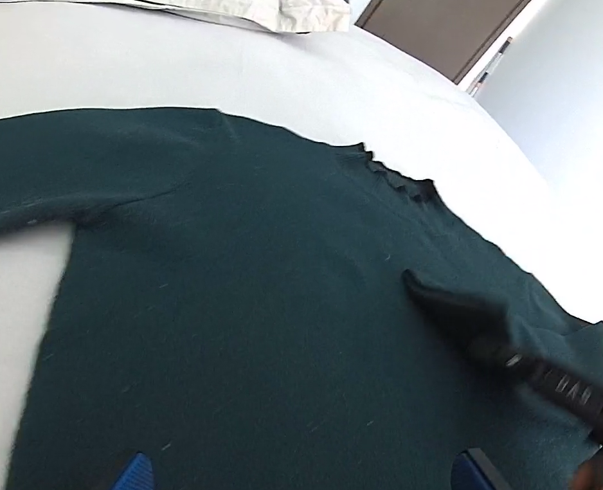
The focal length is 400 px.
[request] How far is the dark green knitted sweater at (249, 344) from me, looking through this camera? Tell me briefly.
[reply] Around 8.1 in.
[request] How far is the spot at (150, 387) from me, looking through this camera? Tell me briefly.
[reply] Around 6.5 in.
[request] How far is the spot at (362, 409) from me, looking through this camera? Tell me briefly.
[reply] Around 8.3 in.
